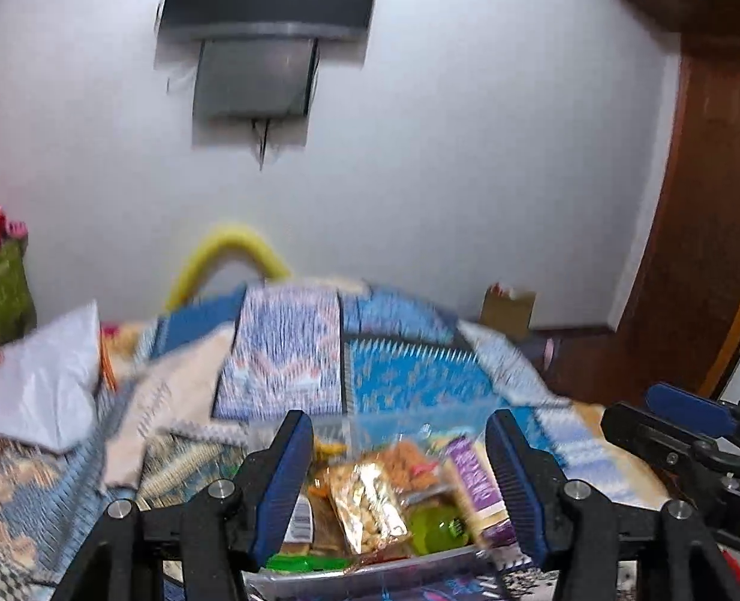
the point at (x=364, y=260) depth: 146 centimetres
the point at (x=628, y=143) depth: 146 centimetres
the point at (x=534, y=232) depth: 158 centimetres
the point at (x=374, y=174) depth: 131 centimetres
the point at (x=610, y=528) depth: 6 centimetres
